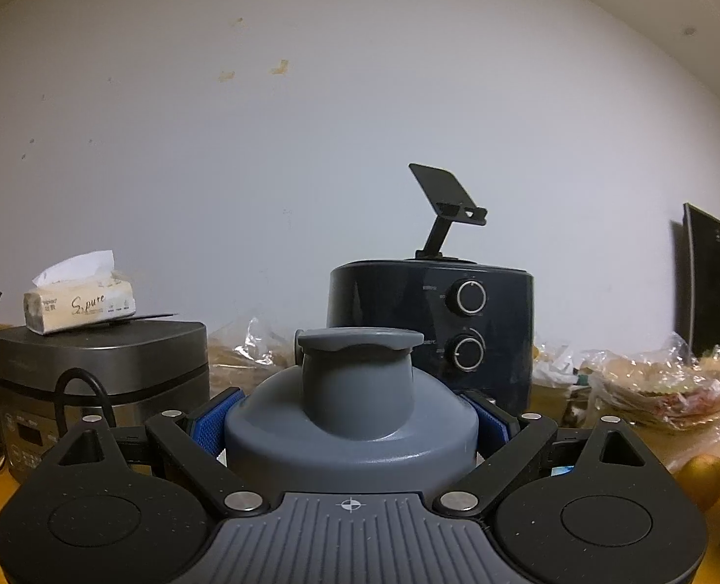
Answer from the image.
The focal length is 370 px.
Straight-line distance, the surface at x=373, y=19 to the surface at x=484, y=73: 36.2 centimetres.
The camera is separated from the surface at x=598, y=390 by 43.4 centimetres.
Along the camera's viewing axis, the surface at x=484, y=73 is 89.6 centimetres out.
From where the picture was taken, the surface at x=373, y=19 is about 85.3 centimetres away.
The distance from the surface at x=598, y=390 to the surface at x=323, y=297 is 58.9 centimetres.
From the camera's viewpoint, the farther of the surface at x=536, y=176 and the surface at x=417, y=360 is the surface at x=536, y=176.
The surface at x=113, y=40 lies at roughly 73.7 centimetres from the camera.
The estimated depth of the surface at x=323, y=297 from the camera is 81.6 centimetres.
